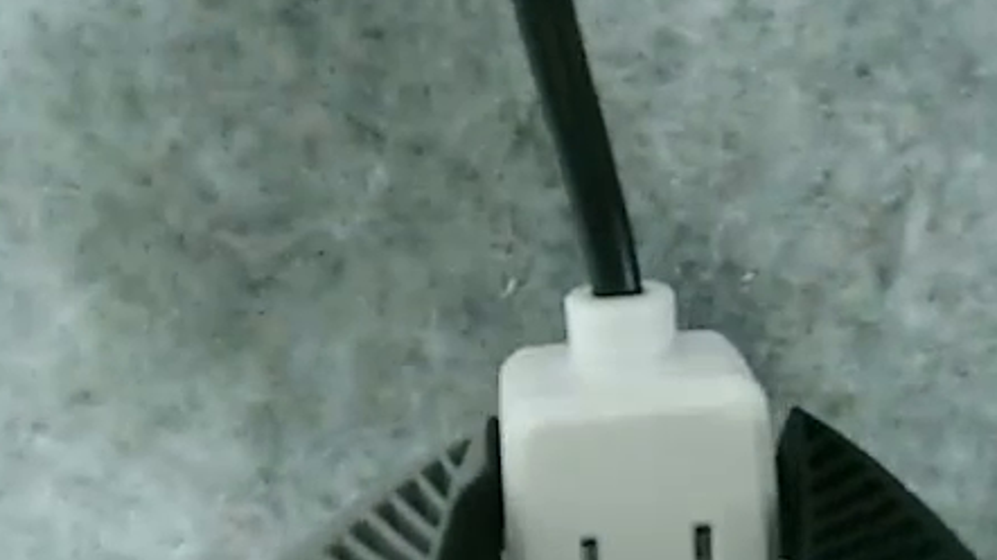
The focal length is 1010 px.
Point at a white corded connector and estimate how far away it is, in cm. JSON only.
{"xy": [639, 473], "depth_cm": 10.8}
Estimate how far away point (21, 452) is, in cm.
15.9
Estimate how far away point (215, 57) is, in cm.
13.7
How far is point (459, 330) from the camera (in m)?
0.141
